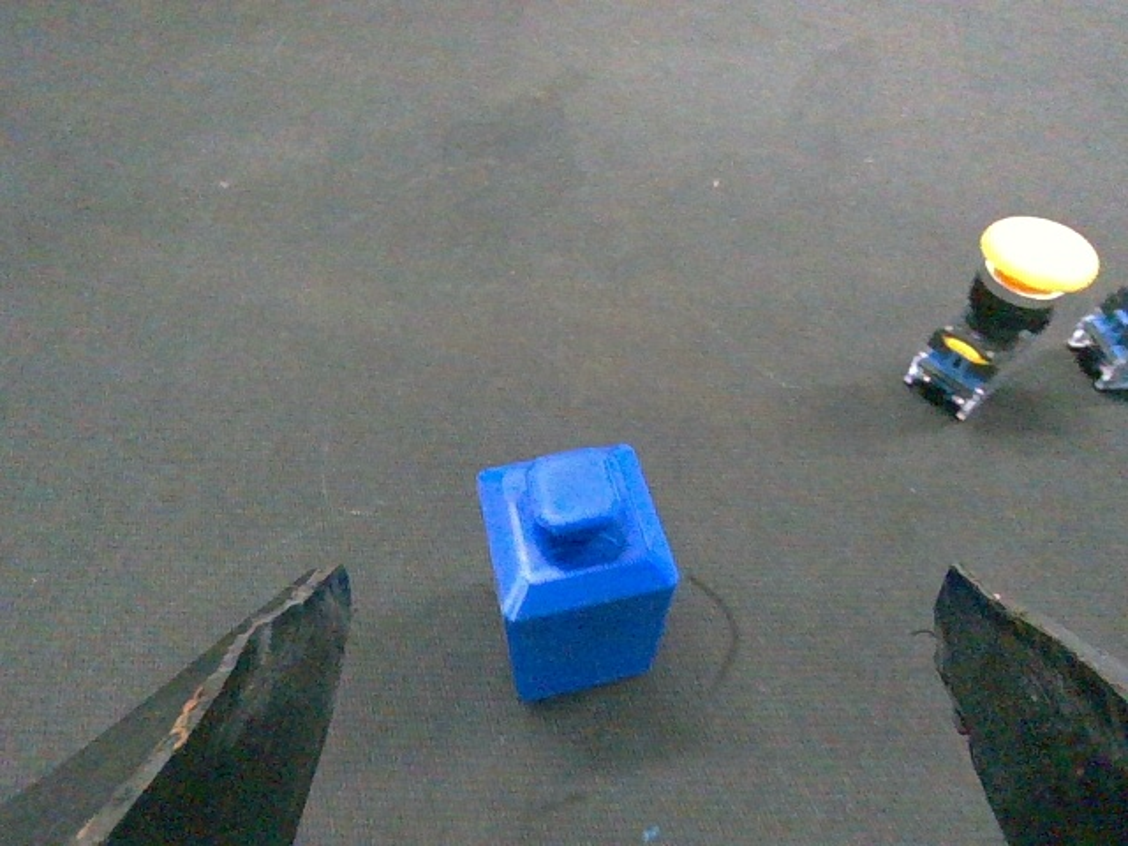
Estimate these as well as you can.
[request] To grasp the blue bin, what opening width is needed? (Unit: cm) Format: JSON
[reply] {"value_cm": 4.5}
[request] Between the blue bin at (586,571) and the yellow-capped button at (1035,256), what's the distance? (Unit: cm) Format: JSON
[reply] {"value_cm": 20.7}
[request] Need the farther of the yellow-capped button at (1035,256) and the blue bin from the camera. Format: JSON
[reply] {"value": "yellow-capped button"}
